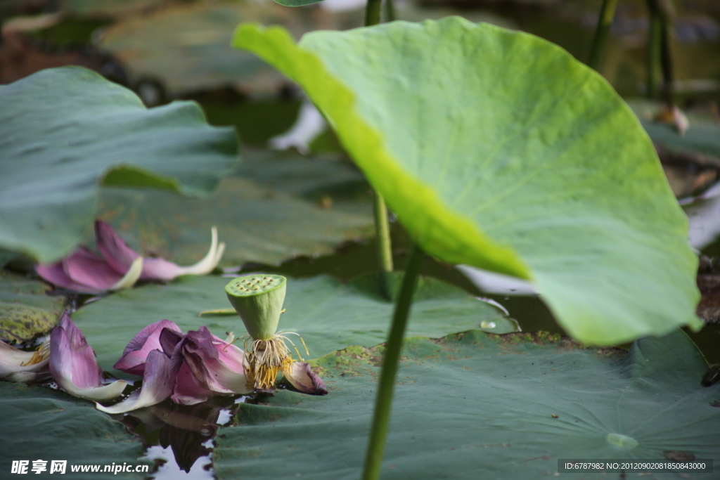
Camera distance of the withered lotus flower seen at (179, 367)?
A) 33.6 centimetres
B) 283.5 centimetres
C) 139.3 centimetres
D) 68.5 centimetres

D

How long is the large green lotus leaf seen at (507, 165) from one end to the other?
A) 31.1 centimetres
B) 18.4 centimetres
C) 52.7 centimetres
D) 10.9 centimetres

A

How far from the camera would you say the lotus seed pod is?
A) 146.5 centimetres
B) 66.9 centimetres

B

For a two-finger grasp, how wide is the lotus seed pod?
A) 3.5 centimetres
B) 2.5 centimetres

A

